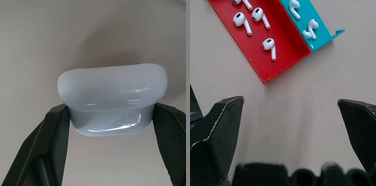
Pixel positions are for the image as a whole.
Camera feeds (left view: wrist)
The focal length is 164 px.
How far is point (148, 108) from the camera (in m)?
0.09
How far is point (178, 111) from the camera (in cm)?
7.8
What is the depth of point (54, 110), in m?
0.09
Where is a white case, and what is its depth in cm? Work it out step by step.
Position in the image: (112, 98)
Edges: (66, 104), (162, 97)
Size in pixels = √((162 - 66)² + (104 - 97)²) = 96 px
Actual size ≈ 4.9 cm
Depth = focal length · actual size / size in pixels = 164 · 4.9 / 96 = 8.4 cm
